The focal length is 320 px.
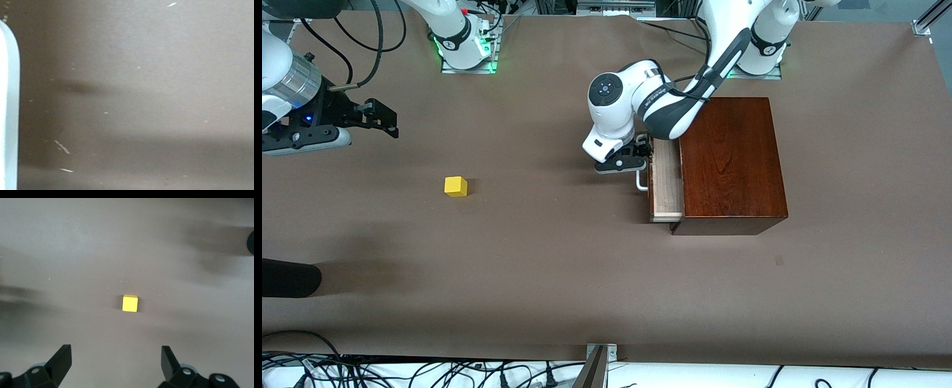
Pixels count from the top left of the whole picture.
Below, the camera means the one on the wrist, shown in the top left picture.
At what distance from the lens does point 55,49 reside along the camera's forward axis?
0.260 m

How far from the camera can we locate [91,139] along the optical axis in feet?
0.866

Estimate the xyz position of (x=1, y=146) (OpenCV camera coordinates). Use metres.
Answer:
(-0.045, 0.019, 0.111)

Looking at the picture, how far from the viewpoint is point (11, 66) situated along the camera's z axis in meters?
0.110

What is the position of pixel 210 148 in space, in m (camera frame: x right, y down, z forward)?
(0.067, 0.044, 0.253)

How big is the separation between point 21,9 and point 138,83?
115 millimetres

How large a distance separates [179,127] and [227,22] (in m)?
0.090

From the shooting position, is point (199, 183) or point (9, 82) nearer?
point (9, 82)

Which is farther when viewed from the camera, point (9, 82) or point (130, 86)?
point (130, 86)

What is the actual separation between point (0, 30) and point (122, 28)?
0.502 feet

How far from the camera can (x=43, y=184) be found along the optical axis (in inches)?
10.72

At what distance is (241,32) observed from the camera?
9.52 inches

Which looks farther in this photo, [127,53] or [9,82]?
[127,53]

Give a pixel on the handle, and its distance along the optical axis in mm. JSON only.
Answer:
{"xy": [5, 135], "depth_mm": 111}

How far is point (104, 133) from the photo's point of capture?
0.262 meters

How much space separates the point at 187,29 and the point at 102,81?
7.8cm

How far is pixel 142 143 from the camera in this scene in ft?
0.850

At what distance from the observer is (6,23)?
262mm
